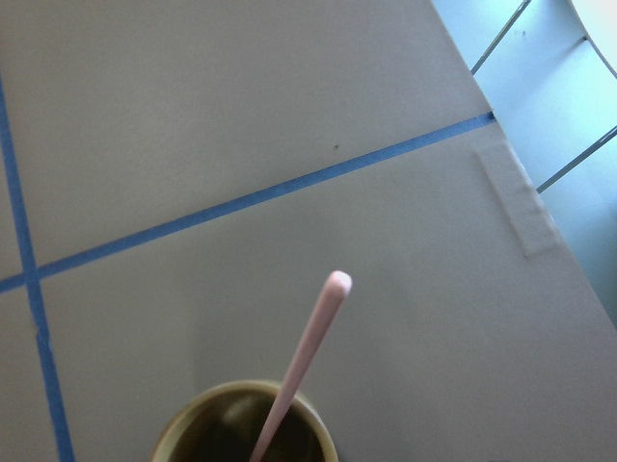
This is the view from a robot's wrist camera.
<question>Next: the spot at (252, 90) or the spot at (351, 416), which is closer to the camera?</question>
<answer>spot at (351, 416)</answer>
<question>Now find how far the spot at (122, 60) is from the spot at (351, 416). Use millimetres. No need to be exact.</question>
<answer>354</answer>
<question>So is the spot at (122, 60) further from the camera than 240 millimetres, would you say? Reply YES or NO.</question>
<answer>YES</answer>
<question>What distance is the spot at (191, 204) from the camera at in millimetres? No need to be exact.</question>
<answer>358</answer>
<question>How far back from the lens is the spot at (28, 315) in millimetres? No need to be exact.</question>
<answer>330</answer>
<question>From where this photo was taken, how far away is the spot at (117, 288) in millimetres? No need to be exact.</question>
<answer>337</answer>
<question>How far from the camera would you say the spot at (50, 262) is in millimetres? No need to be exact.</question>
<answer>342</answer>
